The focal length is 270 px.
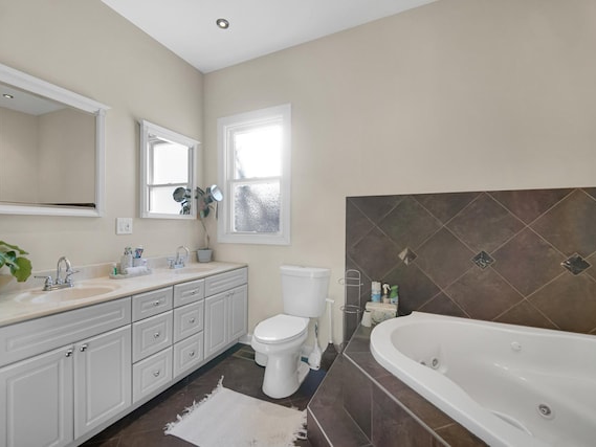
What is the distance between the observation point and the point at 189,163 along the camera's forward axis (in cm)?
265

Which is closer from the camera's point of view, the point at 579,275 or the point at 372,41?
the point at 579,275

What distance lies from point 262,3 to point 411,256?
7.16 ft

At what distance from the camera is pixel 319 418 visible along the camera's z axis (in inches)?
56.2

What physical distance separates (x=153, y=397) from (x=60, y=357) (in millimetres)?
763

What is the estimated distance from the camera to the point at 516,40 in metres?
1.81

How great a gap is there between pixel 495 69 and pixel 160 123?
8.54 ft

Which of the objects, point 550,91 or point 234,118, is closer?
point 550,91

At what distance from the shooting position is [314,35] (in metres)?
2.32

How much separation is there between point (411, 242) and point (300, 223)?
3.02 feet

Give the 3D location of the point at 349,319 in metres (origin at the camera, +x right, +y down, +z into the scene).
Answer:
(0.42, 0.80, 2.26)

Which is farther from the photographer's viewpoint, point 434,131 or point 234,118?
point 234,118

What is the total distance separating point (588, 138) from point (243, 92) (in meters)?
2.58

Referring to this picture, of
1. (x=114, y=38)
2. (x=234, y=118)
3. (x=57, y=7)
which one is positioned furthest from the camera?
(x=234, y=118)

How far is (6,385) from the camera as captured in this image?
1052 millimetres

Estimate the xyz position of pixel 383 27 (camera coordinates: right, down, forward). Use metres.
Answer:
(0.67, -1.54, 2.15)

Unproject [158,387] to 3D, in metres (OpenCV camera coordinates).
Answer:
(-0.92, 1.09, 1.72)

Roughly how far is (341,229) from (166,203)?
160cm

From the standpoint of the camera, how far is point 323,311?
2.27 meters

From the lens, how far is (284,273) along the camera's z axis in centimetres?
228

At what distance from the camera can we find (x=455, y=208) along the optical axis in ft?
6.43

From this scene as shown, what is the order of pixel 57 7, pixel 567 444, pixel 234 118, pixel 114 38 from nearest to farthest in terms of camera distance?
pixel 567 444 → pixel 57 7 → pixel 114 38 → pixel 234 118

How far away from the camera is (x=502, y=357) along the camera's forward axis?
1.70 meters
